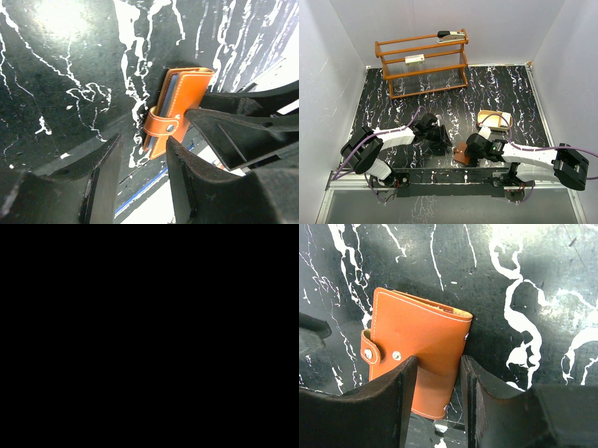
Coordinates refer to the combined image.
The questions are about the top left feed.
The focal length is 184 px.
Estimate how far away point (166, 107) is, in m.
0.18
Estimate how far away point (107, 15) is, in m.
0.10
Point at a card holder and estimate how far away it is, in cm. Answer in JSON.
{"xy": [189, 95], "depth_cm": 19.2}
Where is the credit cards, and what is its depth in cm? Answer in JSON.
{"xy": [168, 97], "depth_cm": 17.5}
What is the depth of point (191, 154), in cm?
9.8
